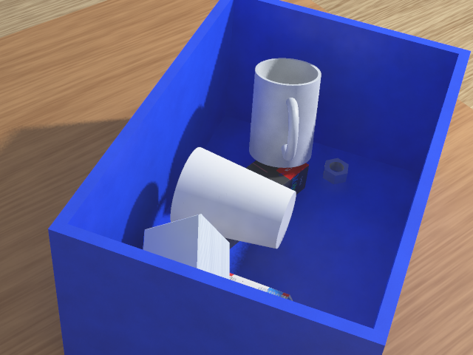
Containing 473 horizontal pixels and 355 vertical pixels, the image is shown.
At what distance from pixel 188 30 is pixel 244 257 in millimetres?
402

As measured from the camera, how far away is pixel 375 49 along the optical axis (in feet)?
2.79

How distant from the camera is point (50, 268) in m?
0.80

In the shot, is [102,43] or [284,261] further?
[102,43]

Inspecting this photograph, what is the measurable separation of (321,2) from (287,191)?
1.67 metres

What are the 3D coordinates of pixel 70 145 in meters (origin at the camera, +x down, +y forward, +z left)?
(-0.036, 0.932, 0.188)

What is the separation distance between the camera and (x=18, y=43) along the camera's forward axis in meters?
1.06

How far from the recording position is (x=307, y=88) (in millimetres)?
816

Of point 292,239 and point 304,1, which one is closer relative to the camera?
point 292,239

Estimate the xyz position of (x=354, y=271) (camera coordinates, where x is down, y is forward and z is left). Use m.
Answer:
(0.095, 0.825, -0.118)

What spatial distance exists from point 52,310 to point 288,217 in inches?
9.35

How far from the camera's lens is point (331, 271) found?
82.3 cm

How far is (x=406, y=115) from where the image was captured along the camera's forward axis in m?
0.89

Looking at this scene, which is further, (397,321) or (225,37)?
(225,37)

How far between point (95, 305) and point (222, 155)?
12.43 inches

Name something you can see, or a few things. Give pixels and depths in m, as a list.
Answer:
- mug (284, 112): 0.823 m

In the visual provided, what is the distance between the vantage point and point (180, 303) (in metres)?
0.62

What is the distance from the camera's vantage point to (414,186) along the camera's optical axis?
3.018 feet
